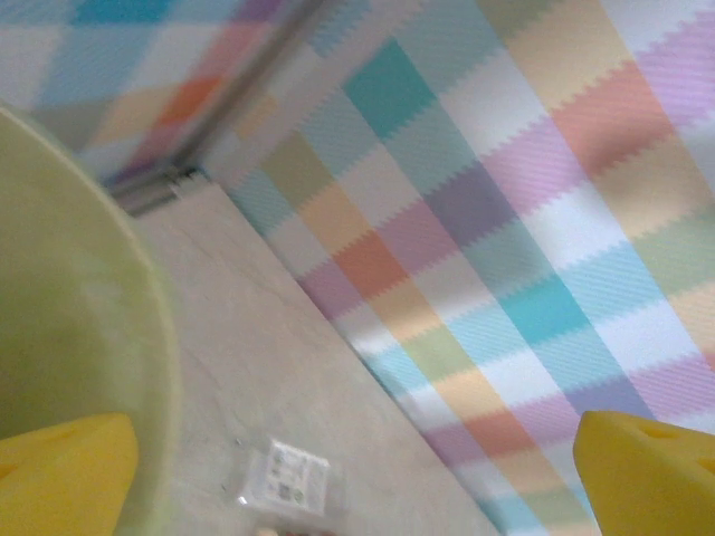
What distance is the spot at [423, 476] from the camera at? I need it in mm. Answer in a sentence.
The range from the camera to the spot at [423, 476] is 721 millimeters.
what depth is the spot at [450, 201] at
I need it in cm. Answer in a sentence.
The range from the camera to the spot at [450, 201] is 56.2 centimeters.
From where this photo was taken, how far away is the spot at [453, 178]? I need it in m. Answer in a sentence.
In this image, the depth of the spot at [453, 178] is roughly 0.547 meters.
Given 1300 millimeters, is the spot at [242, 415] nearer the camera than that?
Yes
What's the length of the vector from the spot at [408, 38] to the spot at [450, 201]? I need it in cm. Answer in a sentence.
The distance of the spot at [408, 38] from the spot at [450, 201] is about 19.8 centimeters.
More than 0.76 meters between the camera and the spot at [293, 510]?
No
